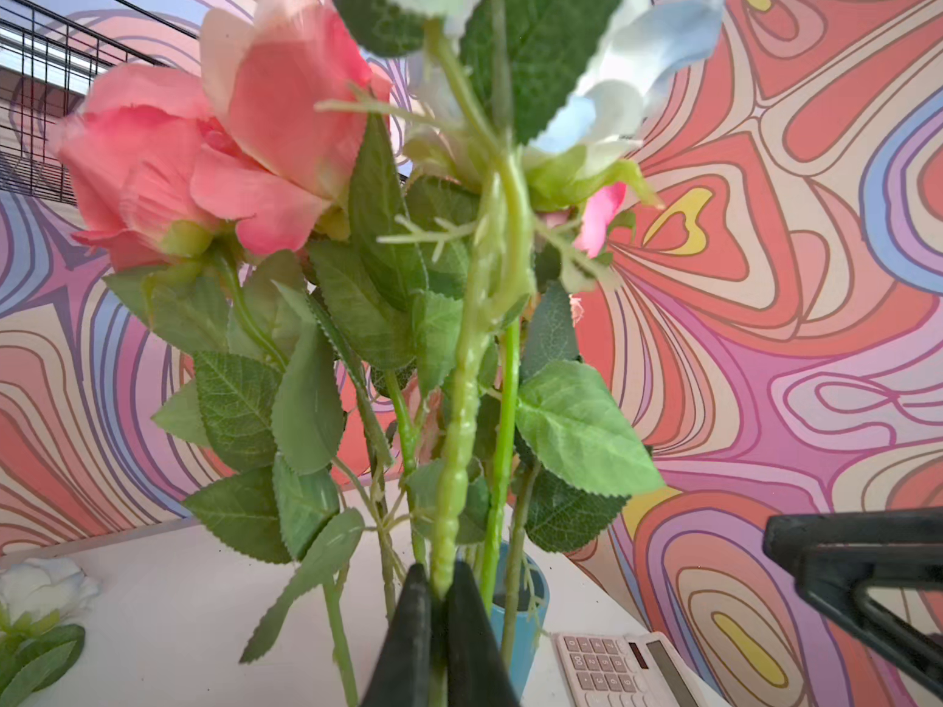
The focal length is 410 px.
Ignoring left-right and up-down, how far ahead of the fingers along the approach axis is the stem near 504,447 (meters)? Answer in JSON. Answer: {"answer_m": 0.033}
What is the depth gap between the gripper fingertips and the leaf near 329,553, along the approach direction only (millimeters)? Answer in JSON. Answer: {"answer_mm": 41}
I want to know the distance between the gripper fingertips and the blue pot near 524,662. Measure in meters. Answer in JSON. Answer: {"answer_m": 0.244}
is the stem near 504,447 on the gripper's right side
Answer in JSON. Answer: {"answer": true}
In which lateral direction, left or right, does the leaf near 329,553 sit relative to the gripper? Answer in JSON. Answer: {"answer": "left"}
